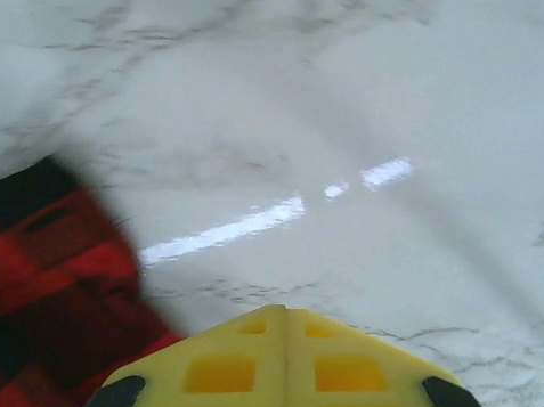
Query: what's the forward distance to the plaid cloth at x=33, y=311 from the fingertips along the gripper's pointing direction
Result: 2.2 inches
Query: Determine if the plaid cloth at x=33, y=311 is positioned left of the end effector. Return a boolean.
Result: true
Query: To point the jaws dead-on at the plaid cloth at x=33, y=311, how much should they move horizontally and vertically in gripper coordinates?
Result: left by 3.7 inches, then down by 2.0 inches
